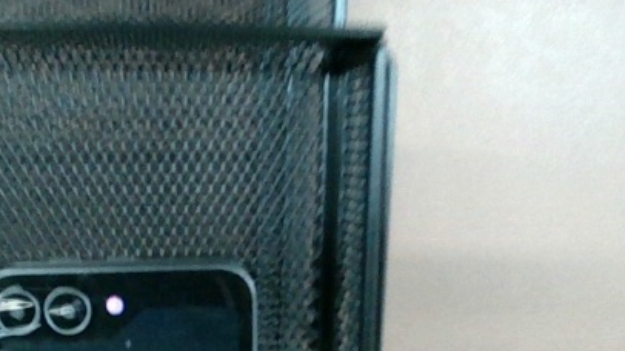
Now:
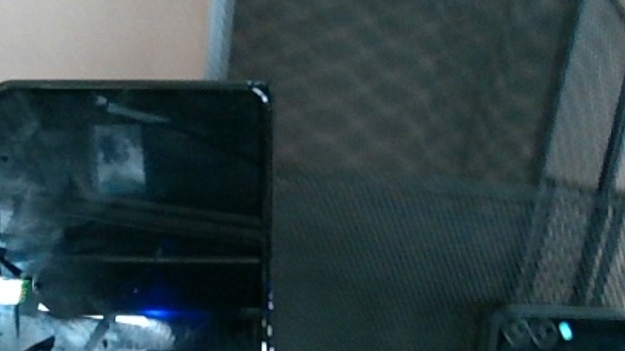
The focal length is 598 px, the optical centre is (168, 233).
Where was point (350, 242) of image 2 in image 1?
out of view
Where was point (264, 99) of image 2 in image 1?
moved
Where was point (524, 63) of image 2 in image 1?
out of view
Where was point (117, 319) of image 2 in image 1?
out of view
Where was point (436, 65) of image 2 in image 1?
out of view
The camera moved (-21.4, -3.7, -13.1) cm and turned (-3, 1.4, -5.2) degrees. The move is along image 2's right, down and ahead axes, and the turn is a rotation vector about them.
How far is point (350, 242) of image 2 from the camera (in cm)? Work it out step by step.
Match in image 1: out of view, so can't triangulate
Estimated depth: about 41.5 cm
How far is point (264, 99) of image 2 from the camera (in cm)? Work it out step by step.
Match in image 1: it moved, so can't triangulate
Estimated depth: about 14.3 cm
